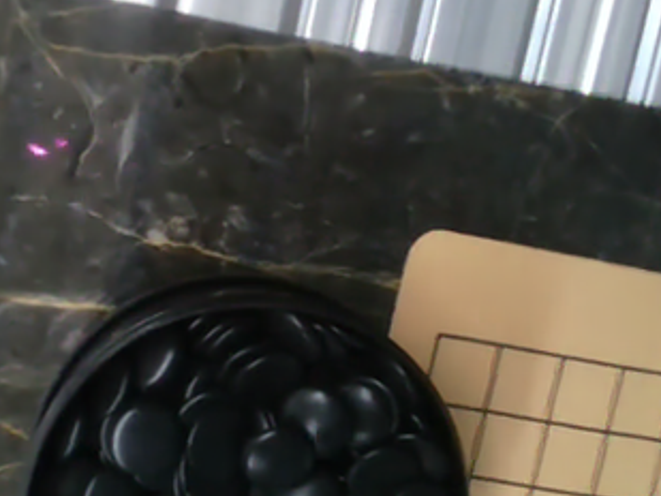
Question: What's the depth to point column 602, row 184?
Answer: around 341 mm

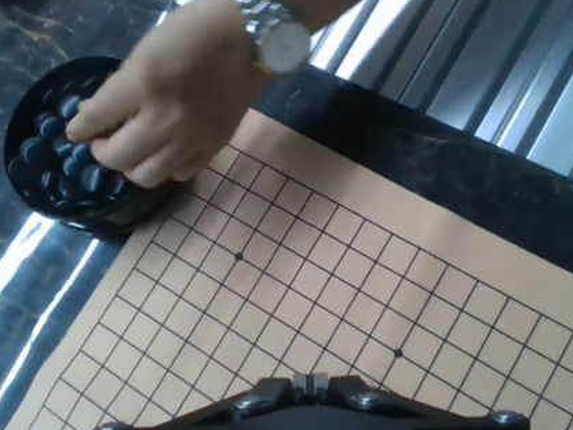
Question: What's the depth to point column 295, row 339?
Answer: around 441 mm

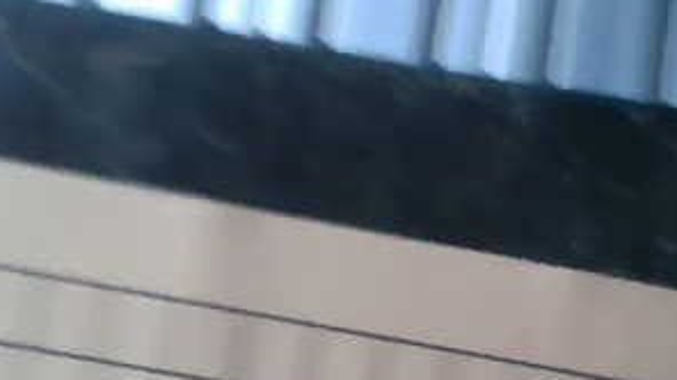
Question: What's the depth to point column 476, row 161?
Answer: around 331 mm

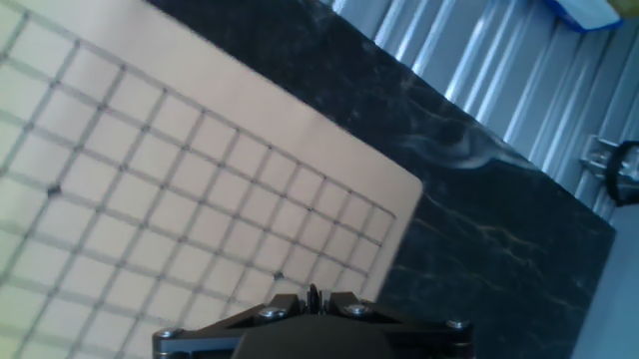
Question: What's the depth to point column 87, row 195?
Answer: around 226 mm

